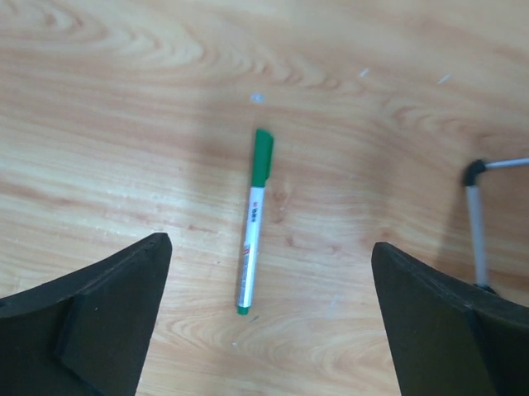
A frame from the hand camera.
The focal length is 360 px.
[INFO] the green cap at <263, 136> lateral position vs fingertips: Left 7 millimeters.
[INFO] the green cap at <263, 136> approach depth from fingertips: 119 millimeters.
